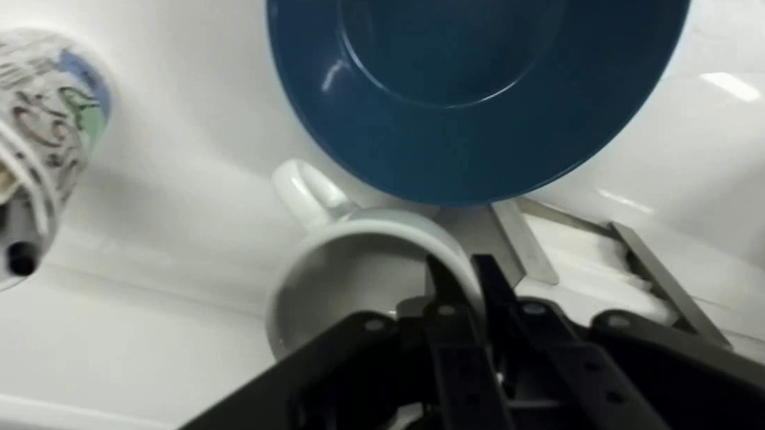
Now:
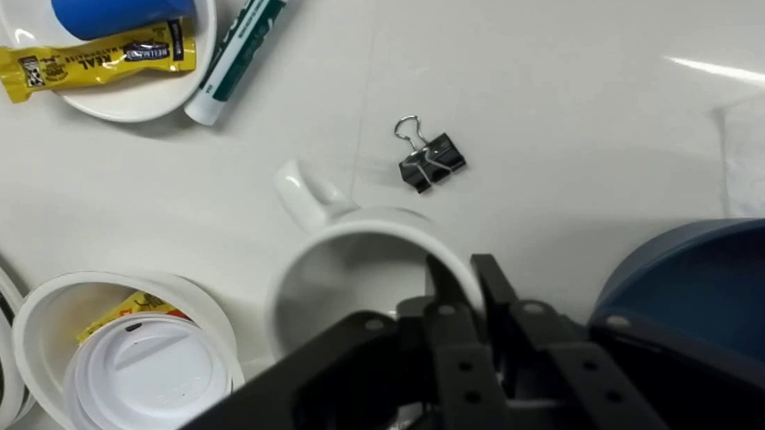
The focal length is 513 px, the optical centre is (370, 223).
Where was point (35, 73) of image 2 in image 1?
out of view
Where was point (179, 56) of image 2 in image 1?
out of view
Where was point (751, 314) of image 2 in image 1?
[497, 16]
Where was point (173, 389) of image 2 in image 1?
out of view
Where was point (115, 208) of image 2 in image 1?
out of view
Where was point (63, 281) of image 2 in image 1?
out of view
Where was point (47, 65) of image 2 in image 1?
out of view
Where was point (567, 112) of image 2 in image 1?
out of view
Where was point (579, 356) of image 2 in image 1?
on the gripper
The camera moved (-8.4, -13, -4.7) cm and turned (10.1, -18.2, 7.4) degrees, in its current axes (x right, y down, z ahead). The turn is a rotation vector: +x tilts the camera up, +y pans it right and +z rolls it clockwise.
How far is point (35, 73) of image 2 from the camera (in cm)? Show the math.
In image 1: out of view, so can't triangulate
Estimated depth ≈ 27.6 cm
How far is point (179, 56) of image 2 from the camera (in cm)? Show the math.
In image 1: out of view, so can't triangulate
Estimated depth ≈ 27.8 cm
